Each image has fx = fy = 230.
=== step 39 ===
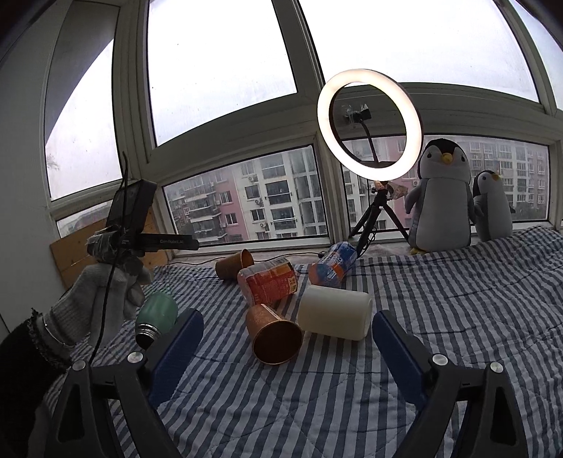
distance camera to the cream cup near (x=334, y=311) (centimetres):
28.4
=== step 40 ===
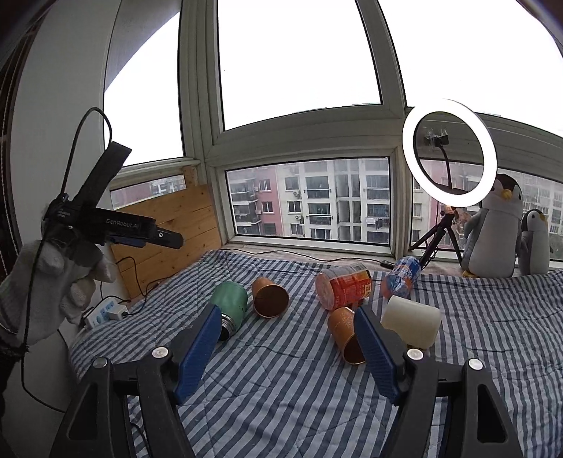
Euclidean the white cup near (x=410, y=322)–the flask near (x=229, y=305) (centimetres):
31.4
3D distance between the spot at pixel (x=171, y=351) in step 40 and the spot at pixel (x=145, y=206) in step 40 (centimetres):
69.2
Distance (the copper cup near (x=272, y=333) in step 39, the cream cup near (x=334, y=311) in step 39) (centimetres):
10.0
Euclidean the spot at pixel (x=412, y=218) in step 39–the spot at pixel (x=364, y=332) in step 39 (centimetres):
39.4
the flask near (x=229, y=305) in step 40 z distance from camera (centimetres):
39.2
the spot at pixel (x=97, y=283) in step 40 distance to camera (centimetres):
49.5
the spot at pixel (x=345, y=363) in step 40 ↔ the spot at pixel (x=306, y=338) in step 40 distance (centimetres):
9.0
